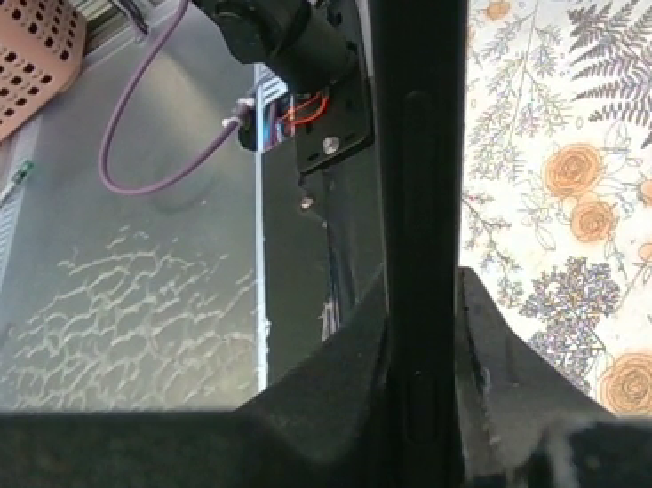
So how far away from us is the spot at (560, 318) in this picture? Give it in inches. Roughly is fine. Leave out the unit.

17

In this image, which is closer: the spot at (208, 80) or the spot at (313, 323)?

spot at (313, 323)

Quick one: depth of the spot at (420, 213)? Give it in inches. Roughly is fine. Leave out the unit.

3

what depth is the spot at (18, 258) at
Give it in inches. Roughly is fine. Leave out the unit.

33

